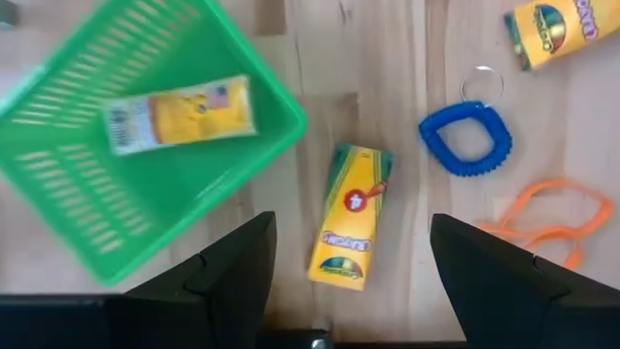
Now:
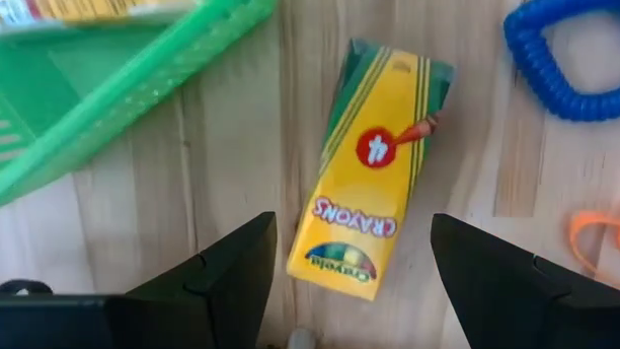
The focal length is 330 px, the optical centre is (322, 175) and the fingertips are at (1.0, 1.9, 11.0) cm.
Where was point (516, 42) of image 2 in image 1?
[425, 137]
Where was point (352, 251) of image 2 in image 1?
[347, 261]
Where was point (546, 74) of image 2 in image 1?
[443, 153]
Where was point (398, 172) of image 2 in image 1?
[369, 213]
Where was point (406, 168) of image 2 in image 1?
[373, 211]
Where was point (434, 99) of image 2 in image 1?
[384, 171]
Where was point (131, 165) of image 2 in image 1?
[206, 222]
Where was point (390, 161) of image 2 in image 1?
[364, 207]
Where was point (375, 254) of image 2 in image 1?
[360, 261]
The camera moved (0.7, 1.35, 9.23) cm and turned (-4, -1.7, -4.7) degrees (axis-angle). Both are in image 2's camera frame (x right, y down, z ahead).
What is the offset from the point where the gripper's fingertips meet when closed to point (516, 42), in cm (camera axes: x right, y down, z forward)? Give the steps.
In image 1: (425, 137)
Lens distortion: small
Corrected for the turn = (425, 137) rotated by (4, 1.7, 4.7) degrees = (441, 122)
Disparity in y = 122 - 42 = 80 px
Pixels from centre = 122 - 175 = -53 px
Depth = (focal length · move down - pixels from centre · move ahead) / disparity = (330 · 1.35 - (-53) · 9.23) / 80 = (445.5 - (-489.19)) / 80 = 934.69 / 80 = 11.7 cm
Right of the camera = (x - centre x) · depth / focal length = (516 - 322) · 11.7 / 330 = 6.9 cm
Down from the camera = (y - centre y) · depth / focal length = (42 - 175) · 11.7 / 330 = -4.7 cm
From the fingertips = (right, down, depth) - fingertips = (6.9, -4.7, 11.7) - (1.0, 1.9, 11.0) = (5.9, -6.6, 0.7) cm
Would the fingertips close on that exact spot? no
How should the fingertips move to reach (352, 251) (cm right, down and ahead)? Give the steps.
In image 1: (347, 261)
Lens distortion: small
Corrected for the turn = (347, 261) rotated by (4, 1.7, 4.7) degrees = (350, 239)
Disparity in y = 239 - 251 = -12 px
Pixels from centre = 239 - 175 = 64 px
Depth = (focal length · move down - pixels from centre · move ahead) / disparity = (330 · 1.35 - 64 · 9.23) / (-12) = (445.5 - 590.72) / (-12) = -145.22 / (-12) = 12.1 cm
Right of the camera = (x - centre x) · depth / focal length = (352 - 322) · 12.1 / 330 = 1.1 cm
Down from the camera = (y - centre y) · depth / focal length = (251 - 175) · 12.1 / 330 = 2.8 cm
From the fingertips = (right, down, depth) - fingertips = (1.1, 2.8, 12.1) - (1.0, 1.9, 11.0) = (0.1, 0.9, 1.1) cm
Would the fingertips close on that exact spot? maybe
